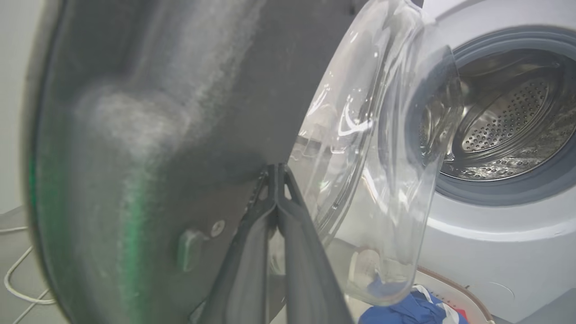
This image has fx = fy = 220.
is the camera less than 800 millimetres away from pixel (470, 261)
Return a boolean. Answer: true
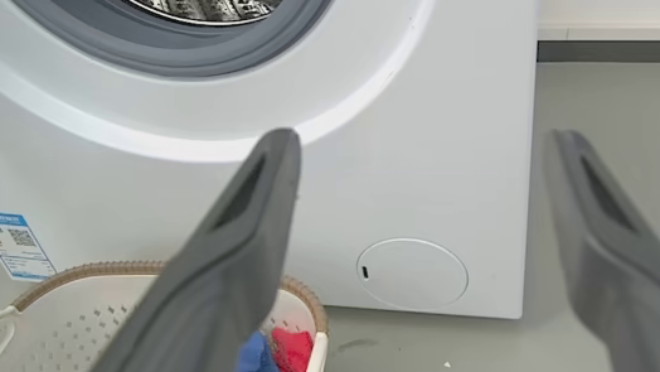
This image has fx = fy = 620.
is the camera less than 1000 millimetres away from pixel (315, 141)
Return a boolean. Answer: true
